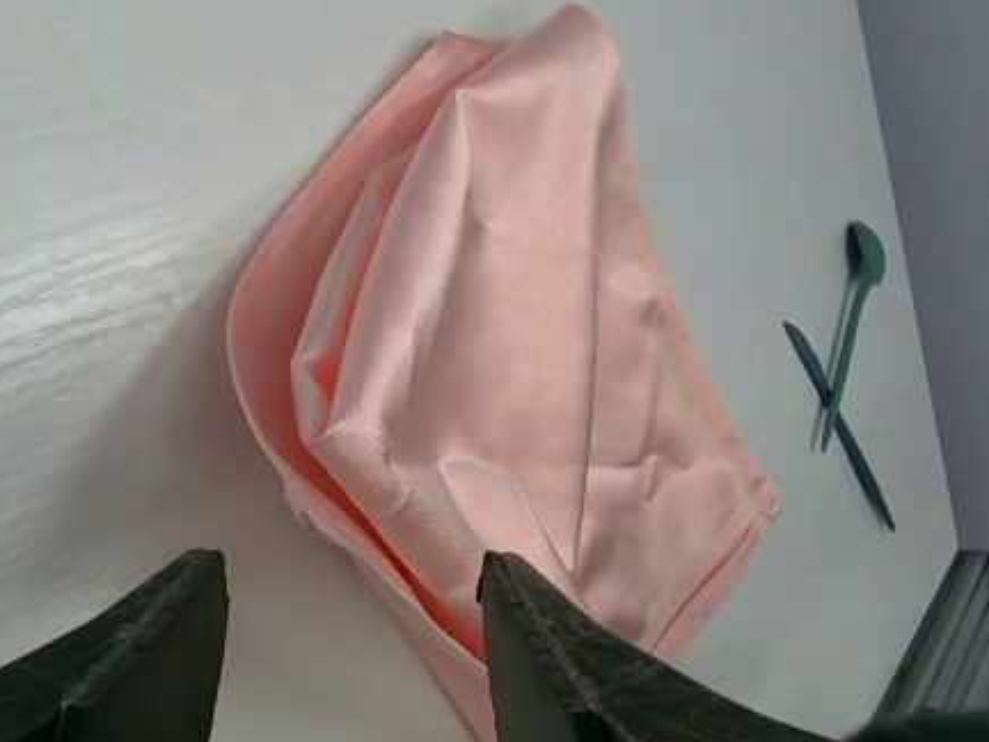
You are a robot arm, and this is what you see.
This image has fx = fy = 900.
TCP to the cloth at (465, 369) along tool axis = 0.130 m.
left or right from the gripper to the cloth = Right.
